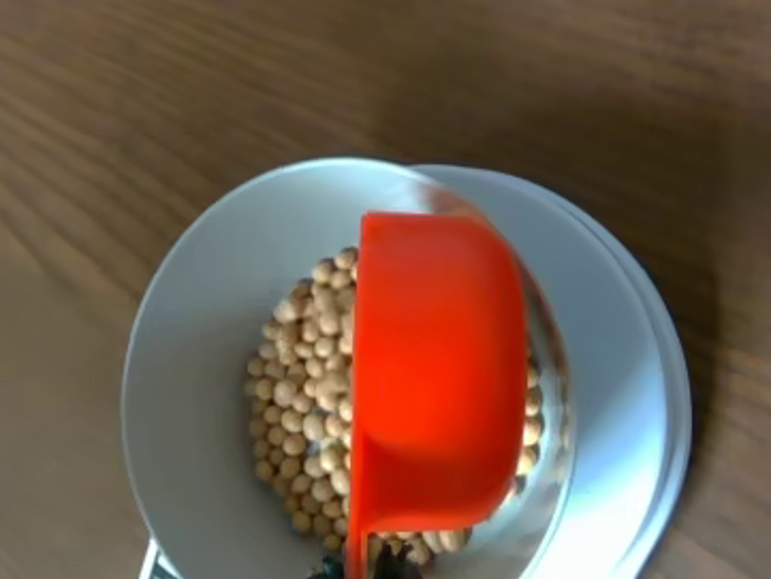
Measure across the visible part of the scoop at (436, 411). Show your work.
True span ≈ 2.6 cm
Edges: (352, 409), (523, 415)
Span in the image = √((523 − 352)² + (415 − 409)²) = 171 px
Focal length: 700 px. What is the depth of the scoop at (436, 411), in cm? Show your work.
Distance = focal length × true span ÷ span in the image = 700 × 2.6 ÷ 171 = 10.6 cm
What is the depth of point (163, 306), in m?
0.189
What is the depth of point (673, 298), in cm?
20.5
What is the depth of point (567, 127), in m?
0.219
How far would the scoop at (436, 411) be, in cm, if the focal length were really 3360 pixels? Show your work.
Distance = focal length × true span ÷ span in the image = 3360 × 2.6 ÷ 171 = 51.1 cm
